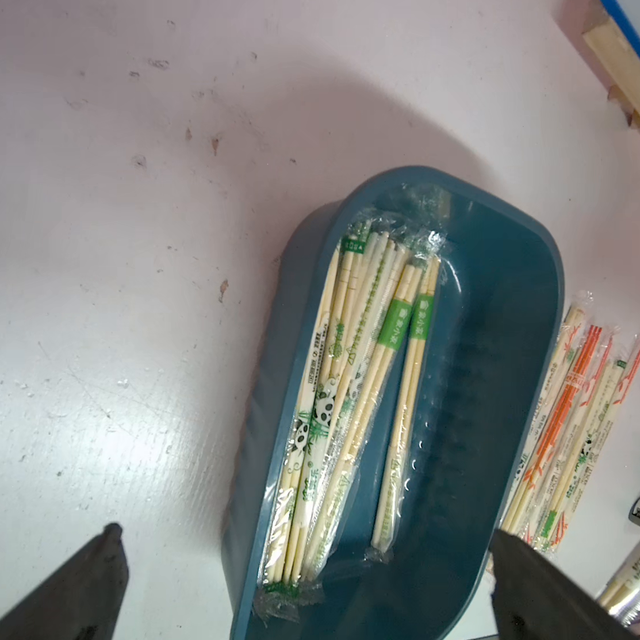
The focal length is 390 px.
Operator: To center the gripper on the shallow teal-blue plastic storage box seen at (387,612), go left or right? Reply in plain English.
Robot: To reach the shallow teal-blue plastic storage box seen at (387,612), the hand has to go right.
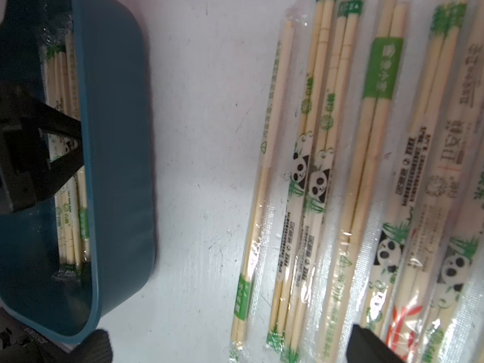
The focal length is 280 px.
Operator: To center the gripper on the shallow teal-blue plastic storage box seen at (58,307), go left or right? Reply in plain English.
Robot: To reach the shallow teal-blue plastic storage box seen at (58,307), the hand has to go left.
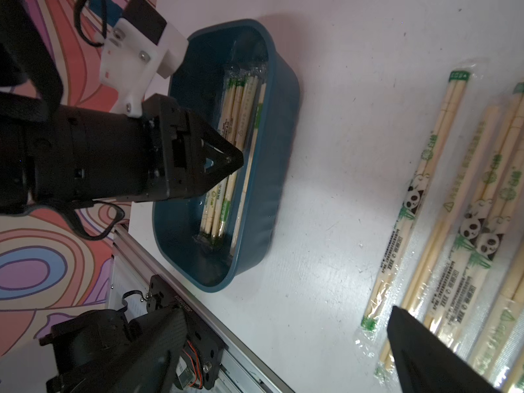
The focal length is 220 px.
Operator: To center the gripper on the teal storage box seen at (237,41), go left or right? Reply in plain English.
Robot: To reach the teal storage box seen at (237,41), the hand has to go left.
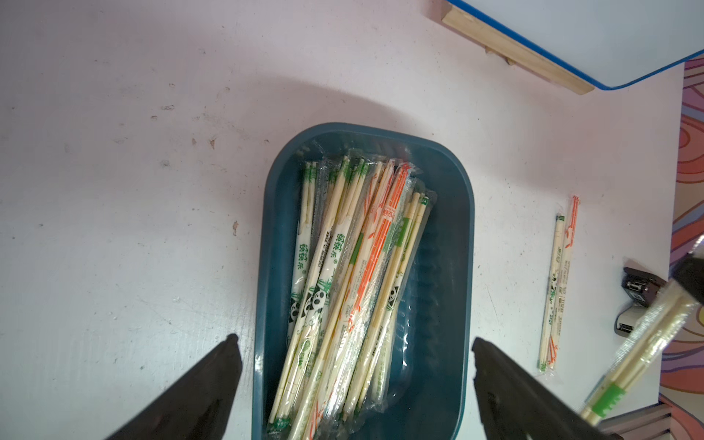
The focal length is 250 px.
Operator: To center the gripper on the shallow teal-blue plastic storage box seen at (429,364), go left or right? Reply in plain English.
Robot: To reach the shallow teal-blue plastic storage box seen at (429,364), the hand has to go right.
